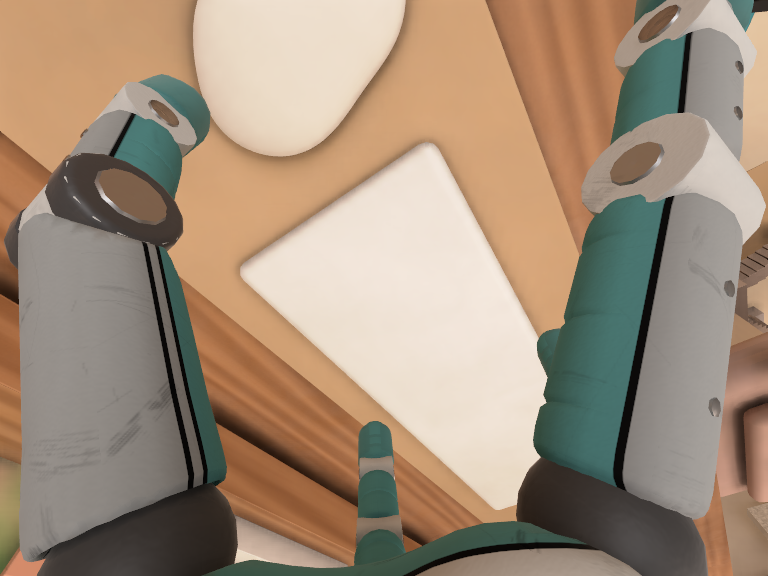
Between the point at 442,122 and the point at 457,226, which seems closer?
the point at 442,122

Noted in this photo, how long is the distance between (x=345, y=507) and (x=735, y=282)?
29.74 inches

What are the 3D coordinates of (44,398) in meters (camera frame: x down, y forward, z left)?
(0.012, 0.039, 0.038)

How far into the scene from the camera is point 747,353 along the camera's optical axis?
0.871m

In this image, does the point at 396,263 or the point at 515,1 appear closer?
the point at 515,1

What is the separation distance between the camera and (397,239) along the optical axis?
36.1cm

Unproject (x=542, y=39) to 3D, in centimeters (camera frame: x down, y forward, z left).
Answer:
(-21.0, 29.3, -13.4)

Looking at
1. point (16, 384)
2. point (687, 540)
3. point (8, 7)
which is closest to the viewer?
point (687, 540)

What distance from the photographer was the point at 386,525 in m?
0.136

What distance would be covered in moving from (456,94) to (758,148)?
1.414 metres

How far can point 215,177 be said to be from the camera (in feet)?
1.081

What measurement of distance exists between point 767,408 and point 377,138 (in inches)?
45.72

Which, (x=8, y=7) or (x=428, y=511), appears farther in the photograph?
(x=428, y=511)

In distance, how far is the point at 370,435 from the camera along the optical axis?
182 millimetres

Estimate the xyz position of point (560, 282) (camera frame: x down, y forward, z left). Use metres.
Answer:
(-0.007, 0.424, -0.215)

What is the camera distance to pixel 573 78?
311 mm

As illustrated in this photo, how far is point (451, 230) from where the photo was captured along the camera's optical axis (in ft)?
1.177

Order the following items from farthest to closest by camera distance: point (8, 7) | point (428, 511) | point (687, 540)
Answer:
point (428, 511)
point (8, 7)
point (687, 540)

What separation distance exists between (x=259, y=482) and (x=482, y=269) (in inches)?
17.94

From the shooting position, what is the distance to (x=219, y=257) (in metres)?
0.378

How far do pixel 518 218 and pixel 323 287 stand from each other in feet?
0.739

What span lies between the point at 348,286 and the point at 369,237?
2.57 inches

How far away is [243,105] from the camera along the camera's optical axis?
10.84 inches
